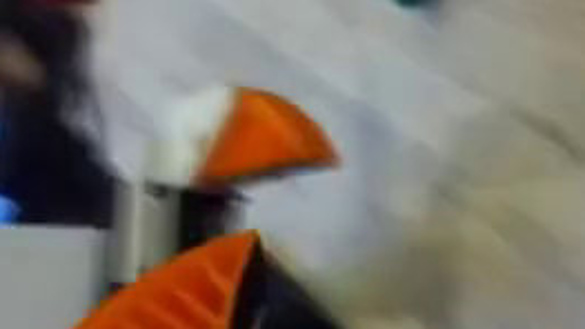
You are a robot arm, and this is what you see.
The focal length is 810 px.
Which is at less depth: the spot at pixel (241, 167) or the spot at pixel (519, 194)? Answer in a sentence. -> Measured from the camera, the closer of the spot at pixel (241, 167) and the spot at pixel (519, 194) is the spot at pixel (241, 167).
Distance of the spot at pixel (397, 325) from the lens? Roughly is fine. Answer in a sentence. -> Looking through the camera, the spot at pixel (397, 325) is about 53 cm away.
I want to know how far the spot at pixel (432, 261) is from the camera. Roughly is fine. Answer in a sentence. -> The z-distance from the camera to the spot at pixel (432, 261) is 50 cm.
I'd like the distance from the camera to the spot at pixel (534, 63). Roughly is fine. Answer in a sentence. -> From the viewpoint of this photo, the spot at pixel (534, 63) is 44 cm away.
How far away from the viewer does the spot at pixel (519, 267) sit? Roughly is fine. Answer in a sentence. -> The distance from the camera to the spot at pixel (519, 267) is 44 cm.
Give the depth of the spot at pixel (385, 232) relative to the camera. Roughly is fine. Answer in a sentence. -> The camera sees the spot at pixel (385, 232) at a depth of 54 cm.
